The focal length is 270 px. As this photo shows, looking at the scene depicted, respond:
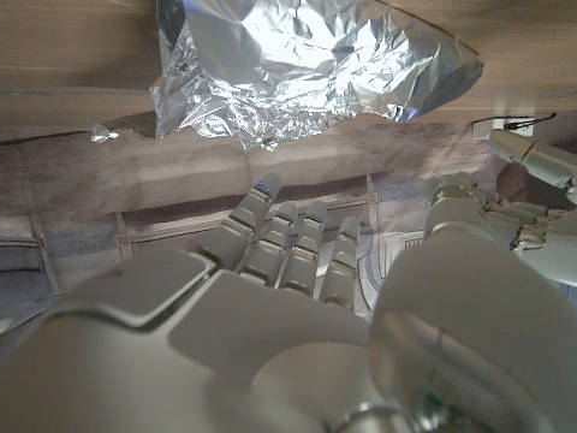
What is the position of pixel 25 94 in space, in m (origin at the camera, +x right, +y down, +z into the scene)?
(-0.329, -0.142, 0.377)

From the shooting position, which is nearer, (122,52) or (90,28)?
(90,28)

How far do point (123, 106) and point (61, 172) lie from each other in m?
0.312

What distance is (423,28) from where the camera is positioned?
212mm

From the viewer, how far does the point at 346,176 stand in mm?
694

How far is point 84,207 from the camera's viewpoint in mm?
648

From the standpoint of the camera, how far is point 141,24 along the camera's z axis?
219 millimetres

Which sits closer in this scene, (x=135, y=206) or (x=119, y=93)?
(x=119, y=93)

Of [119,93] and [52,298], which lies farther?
[52,298]

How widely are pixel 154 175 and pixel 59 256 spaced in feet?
0.914

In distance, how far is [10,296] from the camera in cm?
64.6

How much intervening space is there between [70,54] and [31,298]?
638 mm

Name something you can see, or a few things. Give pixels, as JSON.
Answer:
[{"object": "foil", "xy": [308, 61]}]

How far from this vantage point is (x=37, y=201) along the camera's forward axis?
2.122 ft

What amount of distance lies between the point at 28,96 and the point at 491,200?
0.562 meters

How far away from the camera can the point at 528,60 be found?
0.303 m

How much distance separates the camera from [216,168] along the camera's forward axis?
0.662m

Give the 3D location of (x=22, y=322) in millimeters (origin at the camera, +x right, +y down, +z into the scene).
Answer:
(-598, 225, 659)
